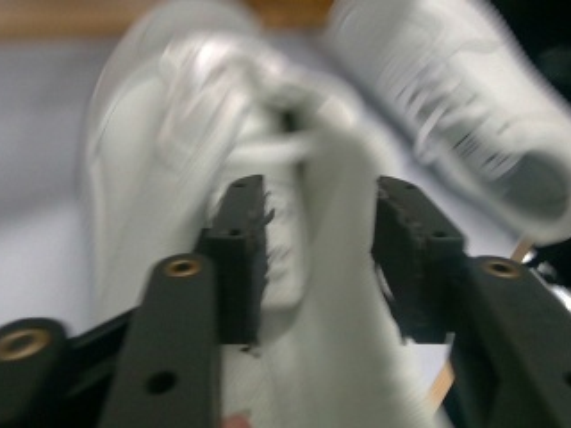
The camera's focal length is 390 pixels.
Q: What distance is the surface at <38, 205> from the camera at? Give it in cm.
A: 16.9 centimetres
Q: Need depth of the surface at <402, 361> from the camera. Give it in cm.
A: 11.0 centimetres
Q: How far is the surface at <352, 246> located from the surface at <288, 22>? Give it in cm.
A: 30.4 centimetres
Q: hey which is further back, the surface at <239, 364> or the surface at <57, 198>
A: The surface at <57, 198>
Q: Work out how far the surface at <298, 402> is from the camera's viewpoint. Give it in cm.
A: 14.2 centimetres
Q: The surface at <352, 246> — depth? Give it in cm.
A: 12.6 centimetres
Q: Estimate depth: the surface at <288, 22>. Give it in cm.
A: 36.2 centimetres
